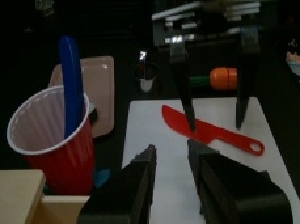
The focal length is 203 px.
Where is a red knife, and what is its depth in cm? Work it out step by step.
Pixel: (210, 132)
Edge pixels: (163, 115), (262, 153)
Size in pixels = √((262 − 163)² + (153 − 115)²) = 106 px
True size ≈ 17.3 cm
Depth = focal length × true size ÷ size in pixels = 203 × 17.3 ÷ 106 = 33.1 cm
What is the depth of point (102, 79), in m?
0.446
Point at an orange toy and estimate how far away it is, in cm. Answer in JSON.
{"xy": [226, 78], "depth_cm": 39.4}
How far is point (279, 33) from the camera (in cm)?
53.9
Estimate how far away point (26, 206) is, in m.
0.180
